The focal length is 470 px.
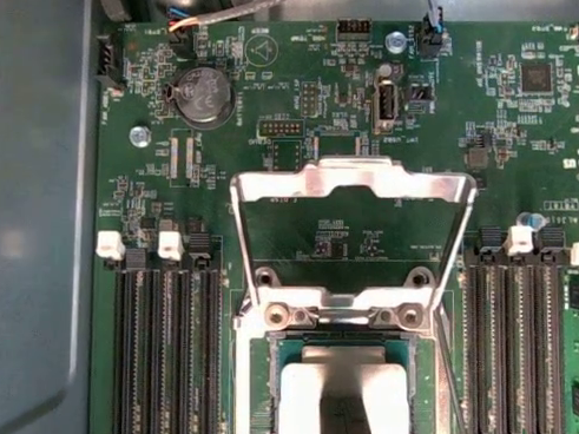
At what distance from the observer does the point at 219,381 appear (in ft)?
0.545

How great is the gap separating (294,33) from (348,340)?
0.114m

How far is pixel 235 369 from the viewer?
16.6 centimetres

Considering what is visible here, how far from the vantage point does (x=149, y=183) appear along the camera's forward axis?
175 millimetres

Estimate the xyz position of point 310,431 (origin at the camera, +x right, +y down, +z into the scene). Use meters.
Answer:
(0.007, 0.072, 0.154)

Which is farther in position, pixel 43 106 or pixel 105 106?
pixel 105 106

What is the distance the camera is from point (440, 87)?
17.0cm

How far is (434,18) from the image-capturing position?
14.2 cm

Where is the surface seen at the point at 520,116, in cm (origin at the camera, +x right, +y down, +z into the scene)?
(8.5, -3.7, 16.7)

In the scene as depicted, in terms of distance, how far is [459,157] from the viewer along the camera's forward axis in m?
0.167

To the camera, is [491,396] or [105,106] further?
[105,106]

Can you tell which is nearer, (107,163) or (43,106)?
(43,106)

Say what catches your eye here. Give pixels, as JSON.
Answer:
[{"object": "cpu cover", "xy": [350, 184]}]

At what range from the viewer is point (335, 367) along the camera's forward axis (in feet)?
0.513

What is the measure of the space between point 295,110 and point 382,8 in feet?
0.195

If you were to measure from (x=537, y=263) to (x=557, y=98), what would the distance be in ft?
0.208

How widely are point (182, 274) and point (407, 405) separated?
0.295 ft

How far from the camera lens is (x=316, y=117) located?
172 mm
